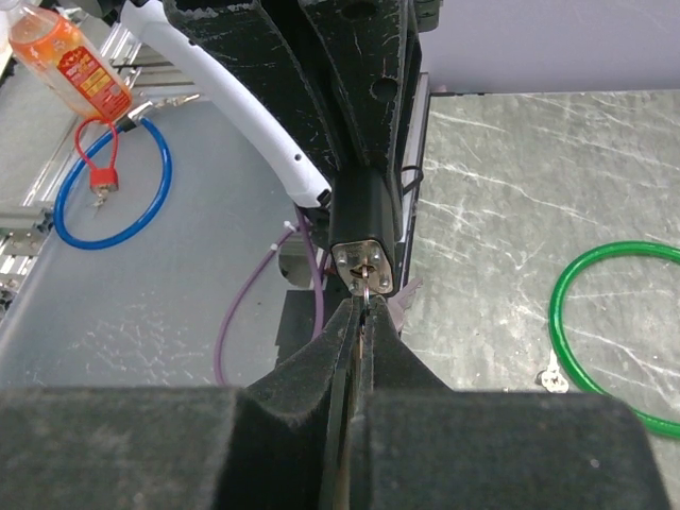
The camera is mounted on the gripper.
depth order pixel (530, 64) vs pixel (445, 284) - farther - pixel (530, 64)
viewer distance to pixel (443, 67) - 0.627 m
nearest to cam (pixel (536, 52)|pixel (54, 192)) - pixel (536, 52)
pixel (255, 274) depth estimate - 0.553 m
